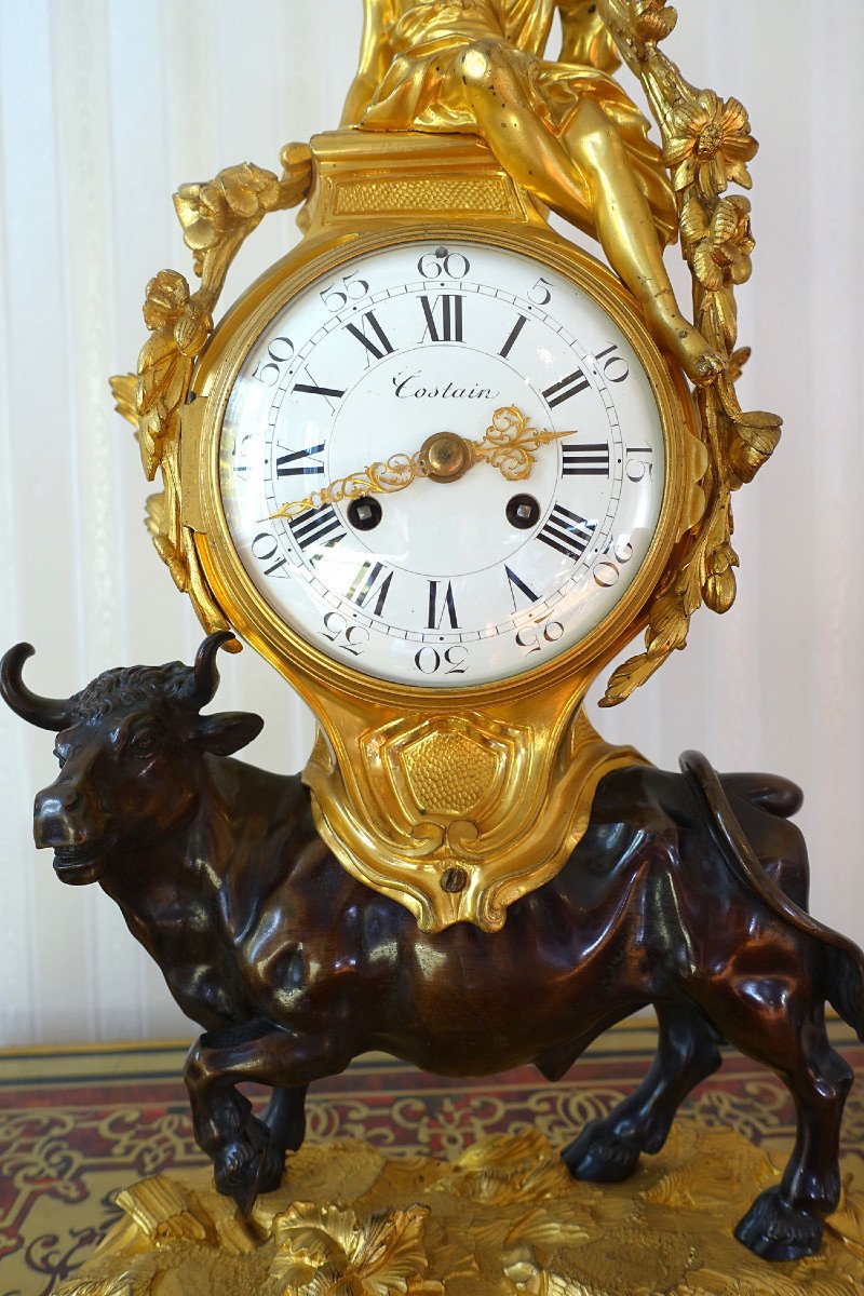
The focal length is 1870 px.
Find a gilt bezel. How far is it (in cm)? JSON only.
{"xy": [214, 512], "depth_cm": 55.5}
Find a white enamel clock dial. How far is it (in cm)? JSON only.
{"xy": [460, 531], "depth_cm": 55.5}
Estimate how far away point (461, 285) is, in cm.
55.5
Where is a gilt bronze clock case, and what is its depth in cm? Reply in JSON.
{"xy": [401, 740], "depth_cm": 56.7}
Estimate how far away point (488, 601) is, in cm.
55.6
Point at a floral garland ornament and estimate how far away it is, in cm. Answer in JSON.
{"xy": [189, 335], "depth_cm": 55.5}
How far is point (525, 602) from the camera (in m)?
0.557
